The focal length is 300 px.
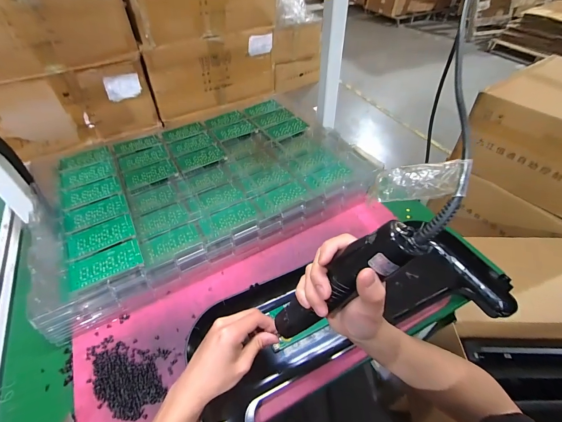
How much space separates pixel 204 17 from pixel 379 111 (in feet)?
5.83

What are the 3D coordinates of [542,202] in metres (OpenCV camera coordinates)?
(0.863, -0.027, 0.977)

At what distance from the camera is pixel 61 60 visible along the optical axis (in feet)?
3.05

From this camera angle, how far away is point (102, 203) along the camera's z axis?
585mm

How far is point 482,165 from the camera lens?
1084 millimetres

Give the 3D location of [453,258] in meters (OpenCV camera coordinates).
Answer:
(0.309, 0.085, 0.532)

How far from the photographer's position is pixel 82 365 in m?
0.44

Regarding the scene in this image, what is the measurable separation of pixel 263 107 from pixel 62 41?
0.65m

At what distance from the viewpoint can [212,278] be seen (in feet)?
1.76

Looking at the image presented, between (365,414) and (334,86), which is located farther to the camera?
(334,86)

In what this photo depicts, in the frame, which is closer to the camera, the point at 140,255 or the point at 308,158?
the point at 140,255

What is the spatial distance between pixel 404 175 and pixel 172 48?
1071mm

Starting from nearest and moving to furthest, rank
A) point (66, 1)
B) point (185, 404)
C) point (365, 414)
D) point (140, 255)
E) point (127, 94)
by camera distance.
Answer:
point (185, 404), point (140, 255), point (365, 414), point (66, 1), point (127, 94)

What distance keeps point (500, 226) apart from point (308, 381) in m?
1.03

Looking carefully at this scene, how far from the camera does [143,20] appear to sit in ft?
3.13

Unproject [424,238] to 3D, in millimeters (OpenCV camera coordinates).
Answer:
(115, 22, 237)

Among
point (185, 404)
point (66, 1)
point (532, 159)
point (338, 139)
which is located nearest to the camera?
point (185, 404)

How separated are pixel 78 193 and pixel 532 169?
1.26 metres

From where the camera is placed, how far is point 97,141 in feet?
3.67

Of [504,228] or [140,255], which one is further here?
[504,228]

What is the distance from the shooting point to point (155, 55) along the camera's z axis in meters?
1.03

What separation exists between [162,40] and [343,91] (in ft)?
6.69

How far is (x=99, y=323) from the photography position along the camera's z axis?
472 mm
